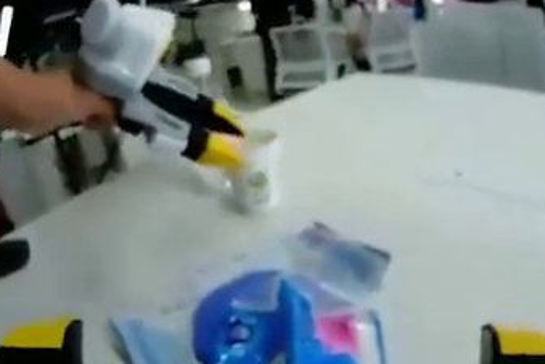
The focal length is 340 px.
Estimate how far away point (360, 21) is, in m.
2.604
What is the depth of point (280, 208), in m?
0.401
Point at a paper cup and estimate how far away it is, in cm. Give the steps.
Position in the image: (254, 182)
Edge pixels: (254, 131), (254, 211)
Apparent span = 211 - 131 = 80 px
Actual span ≈ 9.7 cm
Distance from the camera = focal length * actual span / apparent span = 340 * 9.7 / 80 = 41.2 cm
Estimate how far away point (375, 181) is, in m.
0.425
